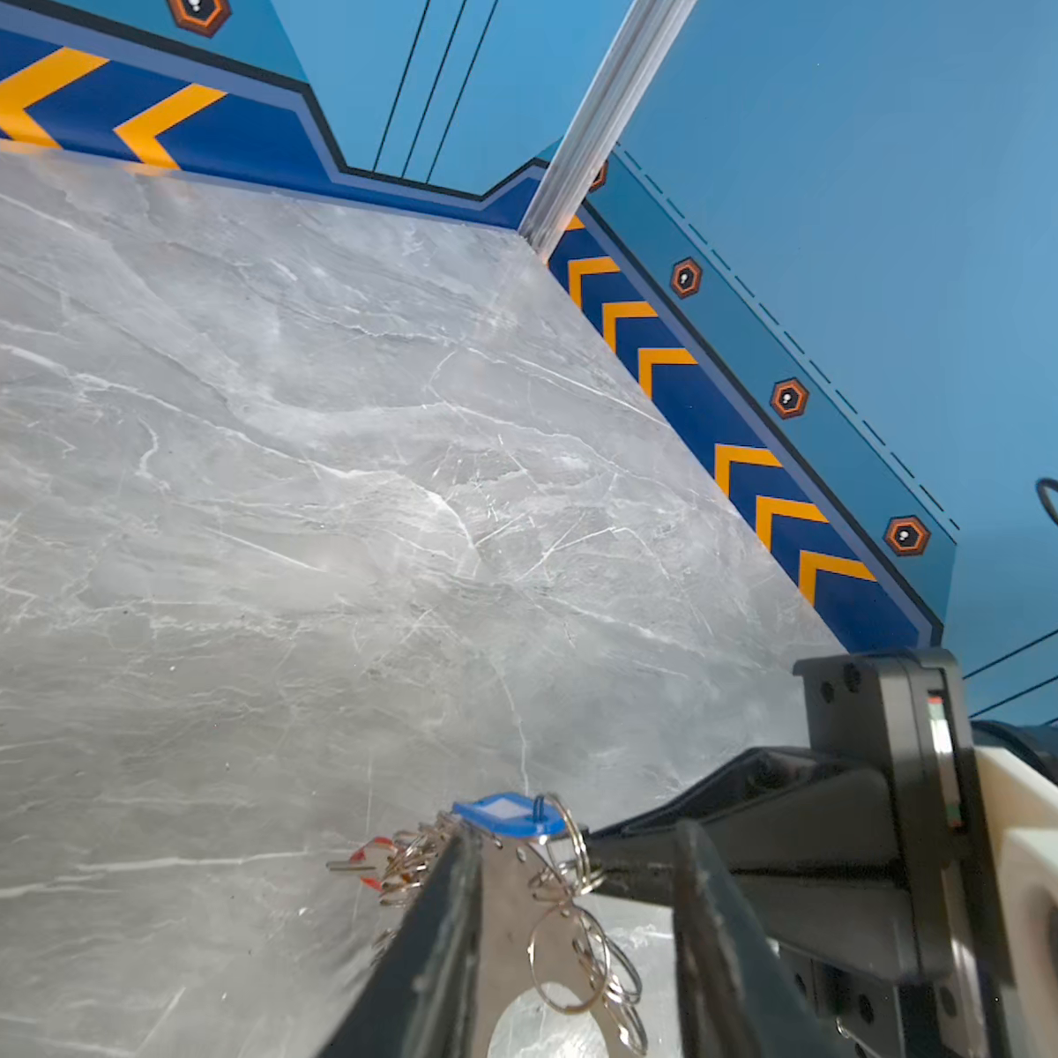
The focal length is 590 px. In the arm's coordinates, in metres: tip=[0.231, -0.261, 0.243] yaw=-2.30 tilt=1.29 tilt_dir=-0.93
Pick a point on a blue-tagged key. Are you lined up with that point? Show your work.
Blue-tagged key: at (515, 817)
Where the gripper would land, going straight down: (243, 1023)
Gap right in the picture ≈ 0.024 m
Gap up in the picture ≈ 0.030 m
Picture right, in the arm's axes = (cos(yaw), sin(yaw)) = (cos(-2.30), sin(-2.30)) = (-0.666, -0.746)
Picture up, in the arm's axes = (-sin(yaw), cos(yaw)) = (0.746, -0.666)
Move = gap right · picture right + gap up · picture up = 0.024 · (-0.666, -0.746) + 0.030 · (0.746, -0.666) = (0.006, -0.038) m
Goal = tip + move = (0.231, -0.261) + (0.006, -0.038) = (0.237, -0.299) m
Length of the move = √(0.006² + (-0.038)²) = 0.038 m
Lined up (within 0.02 m)? 0.038 ≥ 0.02, so no
